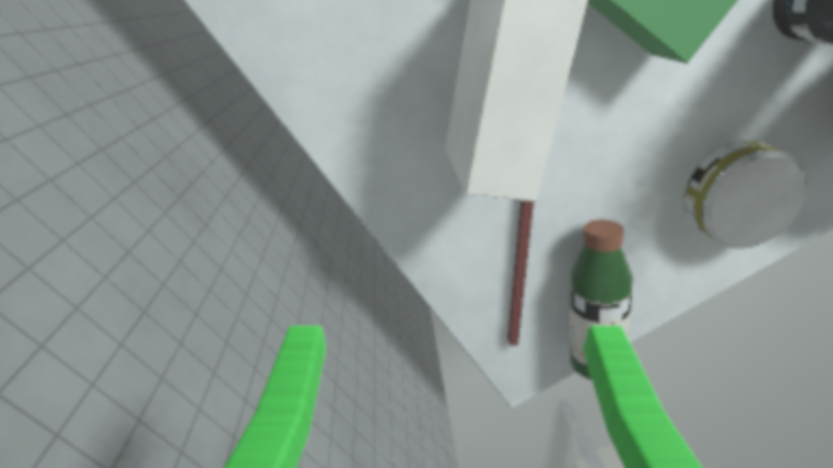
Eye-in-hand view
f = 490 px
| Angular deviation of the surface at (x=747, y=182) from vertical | 90 deg |
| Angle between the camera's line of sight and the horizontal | 62 deg |
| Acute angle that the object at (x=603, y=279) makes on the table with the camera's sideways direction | 83 deg |
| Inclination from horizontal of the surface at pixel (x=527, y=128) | 0 deg |
